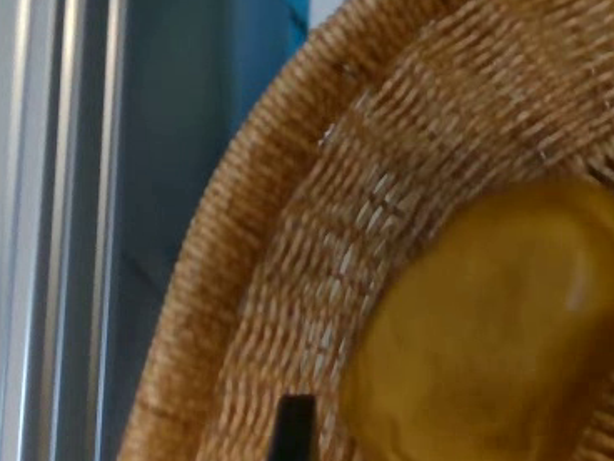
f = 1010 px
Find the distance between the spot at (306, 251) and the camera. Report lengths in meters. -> ~0.268 m
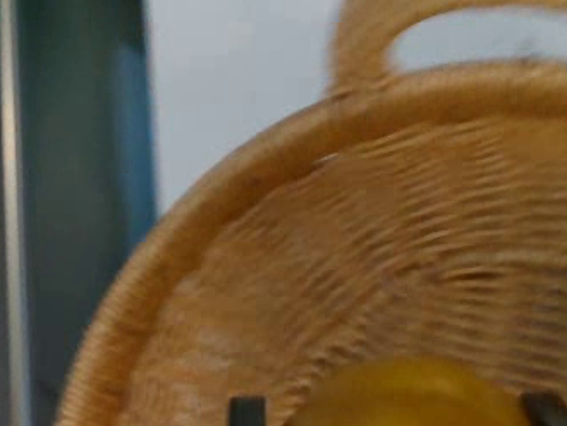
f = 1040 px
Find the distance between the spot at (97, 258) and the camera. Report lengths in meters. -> ~0.640 m
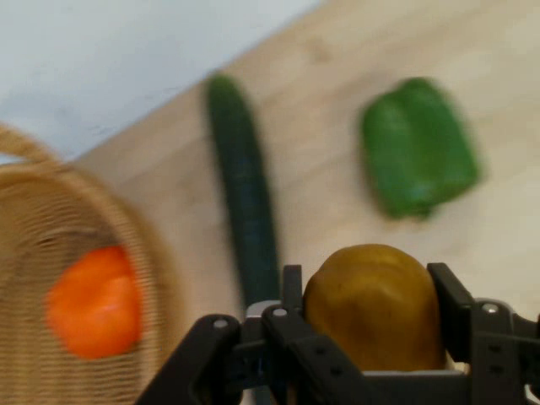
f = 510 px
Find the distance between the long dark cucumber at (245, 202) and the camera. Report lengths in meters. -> ~0.378 m
